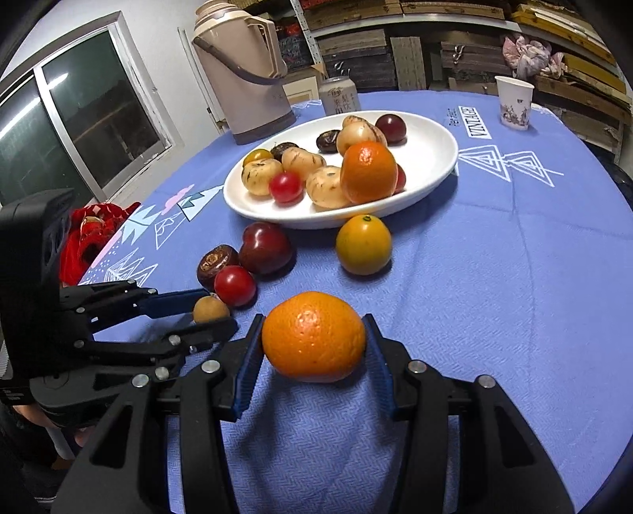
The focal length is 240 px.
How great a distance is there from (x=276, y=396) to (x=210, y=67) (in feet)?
1.90

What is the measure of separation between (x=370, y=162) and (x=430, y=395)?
13.4 centimetres

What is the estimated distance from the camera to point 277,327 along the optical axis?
0.10 metres

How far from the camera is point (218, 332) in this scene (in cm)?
14.9

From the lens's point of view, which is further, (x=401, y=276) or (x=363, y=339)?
(x=401, y=276)

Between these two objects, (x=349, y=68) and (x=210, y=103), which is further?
(x=210, y=103)

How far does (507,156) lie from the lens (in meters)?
0.20

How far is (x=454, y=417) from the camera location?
0.280 ft

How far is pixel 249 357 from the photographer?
8.4cm

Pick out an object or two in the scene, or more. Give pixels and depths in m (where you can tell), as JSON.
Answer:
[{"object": "blue tablecloth", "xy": [495, 277], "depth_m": 0.128}, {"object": "beige thermos jug", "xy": [245, 75], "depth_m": 0.363}, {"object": "paper cup", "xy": [513, 102]}]

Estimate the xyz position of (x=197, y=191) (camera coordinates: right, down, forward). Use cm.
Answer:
(-20.0, -11.8, 37.6)

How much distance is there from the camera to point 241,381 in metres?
0.07

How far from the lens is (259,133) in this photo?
18.67 inches

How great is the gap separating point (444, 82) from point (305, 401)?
5.629 ft

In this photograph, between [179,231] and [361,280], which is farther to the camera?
[179,231]

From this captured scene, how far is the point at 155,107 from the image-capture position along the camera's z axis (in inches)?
40.63

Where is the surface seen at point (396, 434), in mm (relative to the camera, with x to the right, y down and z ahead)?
(41, 85, 91)

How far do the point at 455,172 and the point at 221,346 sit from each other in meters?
0.27
